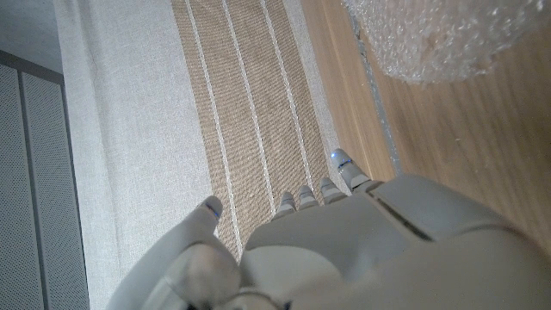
Pixel <49, 280> sits 89 centimeters from the camera.
From the lens, the Bubble Wrap seen at <439, 39> is about 13 centimeters away.
The estimated depth of pixel <276, 172> from the camera is 52 centimeters.
Measured in 3D, the distance from the Bubble Wrap seen at <439, 39> to pixel <281, 103> is 41 centimeters.
